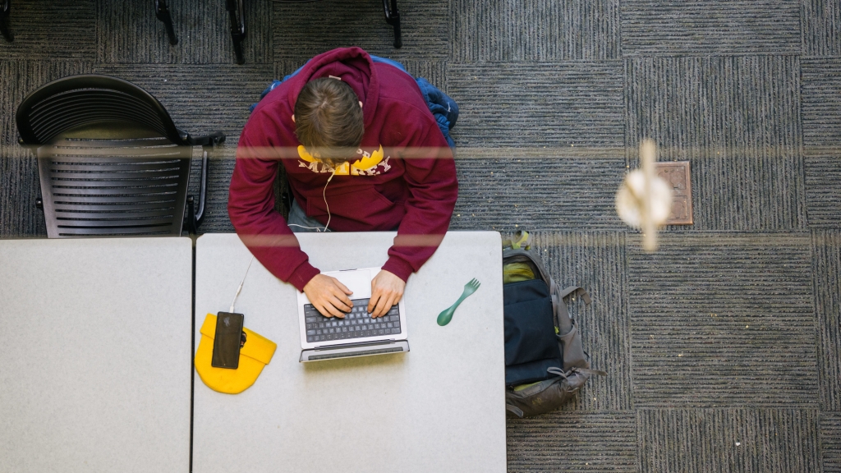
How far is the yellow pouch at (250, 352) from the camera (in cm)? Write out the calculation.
Edges: (200, 329), (271, 359)
Physical size across the line of sight: about 28.2 cm
Size in the image = sqrt((271 - 200)^2 + (359 - 329)^2) = 77 px
Focal length: about 1890 px
Distance = focal length * physical size / size in the image = 1890 * 28.2 / 77 = 692.2 cm
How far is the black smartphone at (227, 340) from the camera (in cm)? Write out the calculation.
Edges: (231, 312), (225, 368)
Physical size across the line of sight: about 20.8 cm
Size in the image = sqrt((231 - 225)^2 + (368 - 312)^2) = 56 px
Distance = focal length * physical size / size in the image = 1890 * 20.8 / 56 = 702.0 cm
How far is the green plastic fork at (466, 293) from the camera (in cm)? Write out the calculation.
Edges: (478, 280), (438, 324)
Physical size across the line of sight: about 22.0 cm
Size in the image = sqrt((478 - 438)^2 + (324 - 280)^2) = 59 px
Distance = focal length * physical size / size in the image = 1890 * 22.0 / 59 = 704.7 cm
